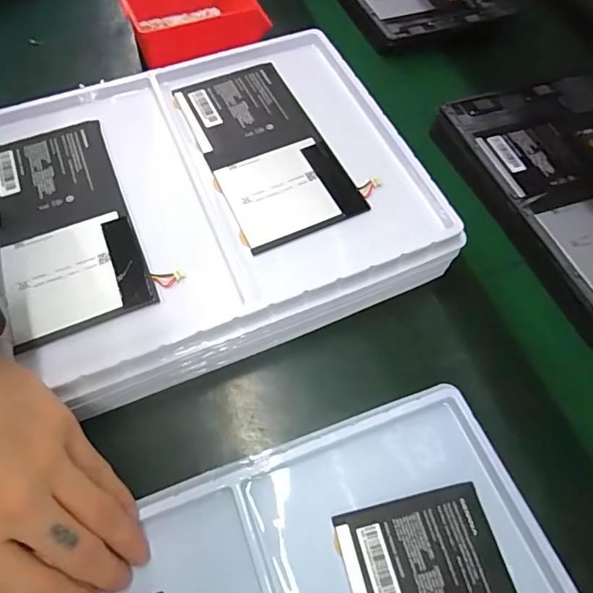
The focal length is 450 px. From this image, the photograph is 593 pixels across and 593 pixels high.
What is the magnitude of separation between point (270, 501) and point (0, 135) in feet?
1.09

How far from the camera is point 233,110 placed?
361 millimetres

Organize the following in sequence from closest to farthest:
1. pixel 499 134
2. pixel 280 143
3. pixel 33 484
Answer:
pixel 33 484 → pixel 280 143 → pixel 499 134

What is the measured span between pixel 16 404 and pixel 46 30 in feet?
1.56

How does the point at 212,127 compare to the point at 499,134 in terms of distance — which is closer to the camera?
the point at 212,127

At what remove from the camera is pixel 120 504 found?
25.4 centimetres

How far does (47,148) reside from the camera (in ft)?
1.09

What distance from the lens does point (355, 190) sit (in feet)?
1.10

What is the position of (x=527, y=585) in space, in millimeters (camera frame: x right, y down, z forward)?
(129, 162, 275)

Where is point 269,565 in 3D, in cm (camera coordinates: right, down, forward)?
(-1.7, 15.6, 27.4)

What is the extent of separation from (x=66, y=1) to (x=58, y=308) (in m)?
0.46

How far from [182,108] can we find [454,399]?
0.30 meters

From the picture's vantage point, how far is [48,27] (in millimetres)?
492

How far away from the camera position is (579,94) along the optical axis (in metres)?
0.45

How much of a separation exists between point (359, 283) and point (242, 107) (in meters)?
0.18

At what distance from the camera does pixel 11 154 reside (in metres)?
0.33

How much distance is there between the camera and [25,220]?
0.30m

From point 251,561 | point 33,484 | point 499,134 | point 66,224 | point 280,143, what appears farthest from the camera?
point 499,134

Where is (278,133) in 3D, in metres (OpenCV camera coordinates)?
(-0.015, -0.130, 0.352)

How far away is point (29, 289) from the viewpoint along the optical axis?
0.28m

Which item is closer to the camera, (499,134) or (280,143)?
(280,143)

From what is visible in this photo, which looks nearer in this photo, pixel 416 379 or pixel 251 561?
pixel 251 561

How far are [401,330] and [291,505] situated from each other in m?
0.14
